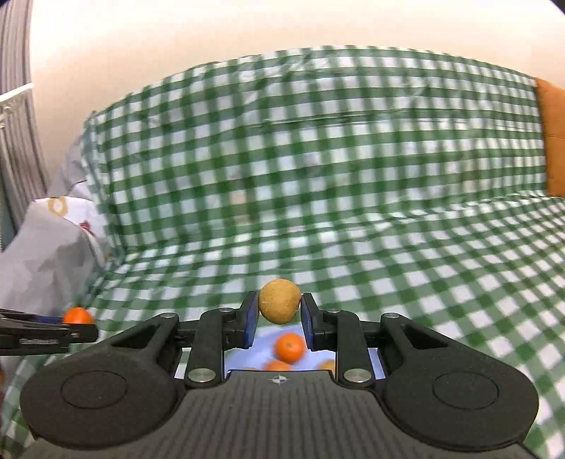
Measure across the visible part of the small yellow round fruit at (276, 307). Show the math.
Actual size ≈ 2.5 cm
Edges: (274, 323), (282, 279)
Apparent size = √((282 − 274)² + (323 − 279)²) = 45 px
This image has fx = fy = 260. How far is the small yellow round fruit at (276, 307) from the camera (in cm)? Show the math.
Depth = focal length × actual size / apparent size = 260 × 2.5 / 45 = 14.4 cm
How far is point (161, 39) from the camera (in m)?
0.542
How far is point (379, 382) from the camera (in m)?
0.054
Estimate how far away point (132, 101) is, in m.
0.558
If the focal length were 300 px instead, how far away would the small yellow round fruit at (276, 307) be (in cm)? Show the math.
Depth = focal length × actual size / apparent size = 300 × 2.5 / 45 = 16.7 cm
